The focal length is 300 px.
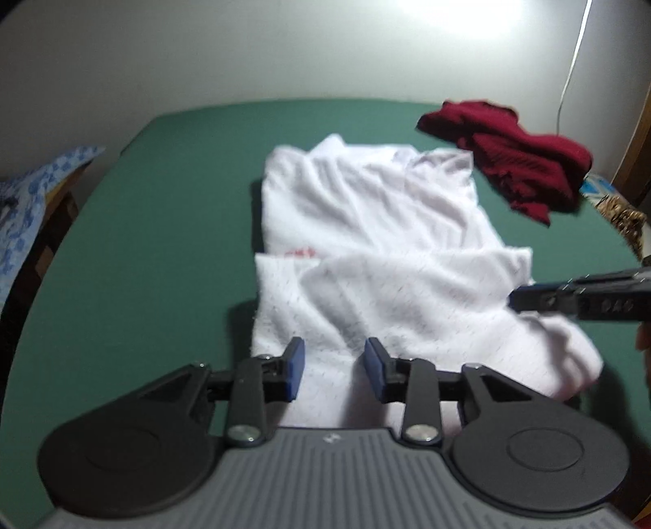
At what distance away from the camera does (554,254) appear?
0.29 m

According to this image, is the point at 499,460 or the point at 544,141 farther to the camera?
the point at 544,141

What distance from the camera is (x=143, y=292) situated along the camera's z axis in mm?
216

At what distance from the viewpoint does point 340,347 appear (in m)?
0.16

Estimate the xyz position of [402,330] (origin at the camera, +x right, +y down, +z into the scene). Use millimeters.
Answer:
(39, 34, 172)

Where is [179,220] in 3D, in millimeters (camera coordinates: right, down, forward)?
(-159, -53, 278)

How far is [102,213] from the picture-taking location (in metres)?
0.28

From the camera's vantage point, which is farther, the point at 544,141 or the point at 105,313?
the point at 544,141

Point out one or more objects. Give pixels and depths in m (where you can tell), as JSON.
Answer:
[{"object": "blue patterned cloth", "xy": [25, 204]}, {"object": "crumpled dark red sweater", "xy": [509, 163], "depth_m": 0.363}, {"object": "cable", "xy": [570, 73]}, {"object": "white shirt", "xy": [366, 204], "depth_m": 0.270}, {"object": "wide band", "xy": [387, 293]}, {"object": "green table", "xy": [143, 252], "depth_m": 0.245}]

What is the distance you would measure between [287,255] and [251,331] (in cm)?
6.1

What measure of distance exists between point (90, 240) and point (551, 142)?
24.80 inches

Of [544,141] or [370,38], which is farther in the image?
[370,38]

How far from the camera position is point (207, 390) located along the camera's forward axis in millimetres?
86

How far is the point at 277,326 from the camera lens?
6.38 inches

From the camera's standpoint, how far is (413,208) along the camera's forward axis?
269mm

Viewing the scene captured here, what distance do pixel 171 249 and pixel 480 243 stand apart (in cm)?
27.8

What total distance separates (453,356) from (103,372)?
9.32 inches

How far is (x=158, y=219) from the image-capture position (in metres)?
0.28
